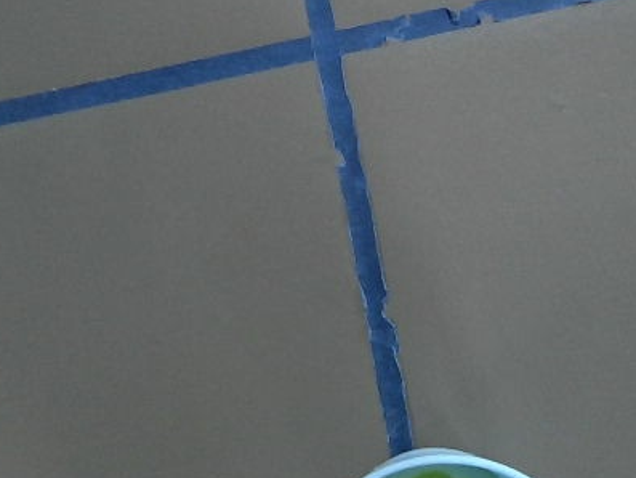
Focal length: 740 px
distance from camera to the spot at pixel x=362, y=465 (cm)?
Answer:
Somewhere near 25.8 centimetres.
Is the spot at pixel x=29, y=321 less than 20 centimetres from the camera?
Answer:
no
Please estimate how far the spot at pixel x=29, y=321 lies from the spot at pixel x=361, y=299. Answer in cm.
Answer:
My estimate is 12.2 centimetres.
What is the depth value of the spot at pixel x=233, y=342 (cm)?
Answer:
Looks like 26.8 centimetres.
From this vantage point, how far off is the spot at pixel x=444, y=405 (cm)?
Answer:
Around 25.7 centimetres.
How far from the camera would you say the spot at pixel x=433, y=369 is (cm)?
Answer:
About 25.9 centimetres from the camera.
